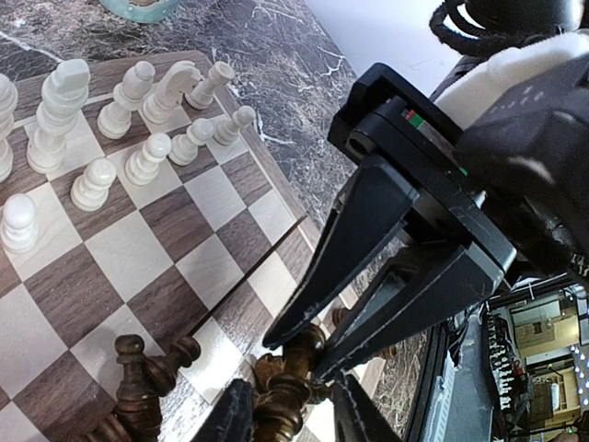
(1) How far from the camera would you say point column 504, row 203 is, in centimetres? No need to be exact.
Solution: Maybe 9 centimetres.
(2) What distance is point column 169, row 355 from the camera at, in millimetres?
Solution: About 110 millimetres from the camera.
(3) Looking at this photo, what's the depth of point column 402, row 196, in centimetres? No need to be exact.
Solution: Depth: 9 centimetres.
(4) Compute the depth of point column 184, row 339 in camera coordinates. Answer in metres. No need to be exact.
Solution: Estimated at 0.12 metres.
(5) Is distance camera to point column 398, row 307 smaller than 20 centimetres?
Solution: yep
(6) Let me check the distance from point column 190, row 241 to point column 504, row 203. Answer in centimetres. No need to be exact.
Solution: Around 14 centimetres, point to point.
